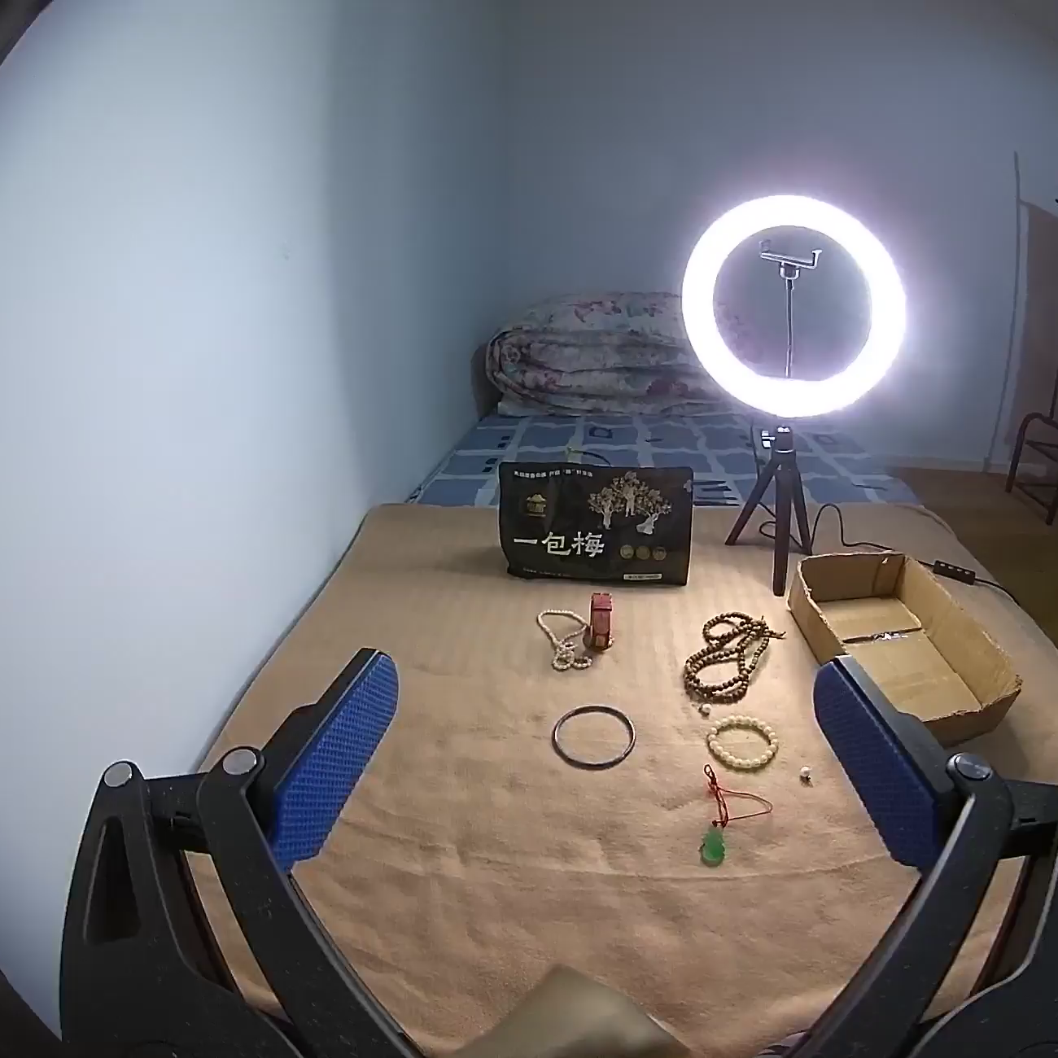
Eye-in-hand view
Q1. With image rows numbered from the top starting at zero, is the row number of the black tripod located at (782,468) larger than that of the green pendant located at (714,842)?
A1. no

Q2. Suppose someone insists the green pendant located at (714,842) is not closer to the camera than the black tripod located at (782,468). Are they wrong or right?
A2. wrong

